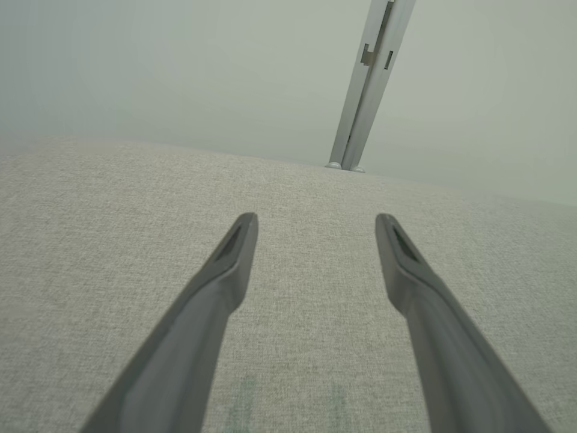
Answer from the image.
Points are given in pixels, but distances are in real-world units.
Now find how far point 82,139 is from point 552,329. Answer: 50.9 centimeters
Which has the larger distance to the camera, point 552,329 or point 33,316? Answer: Point 552,329
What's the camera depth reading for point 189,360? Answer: 6.4 centimeters
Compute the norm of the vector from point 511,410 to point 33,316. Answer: 22.3 centimeters
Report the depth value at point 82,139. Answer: 35.3 centimeters
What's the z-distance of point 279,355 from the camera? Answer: 17.3 centimeters
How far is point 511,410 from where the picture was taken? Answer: 4.9 centimeters
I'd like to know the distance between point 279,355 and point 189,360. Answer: 12.2 centimeters
